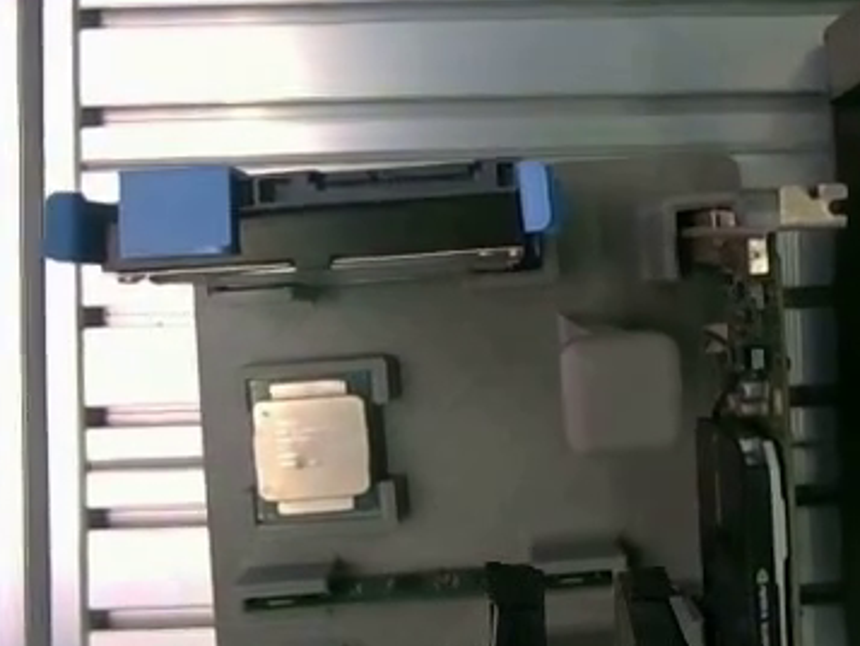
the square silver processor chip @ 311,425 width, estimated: 4.3 cm
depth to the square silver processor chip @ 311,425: 35.6 cm
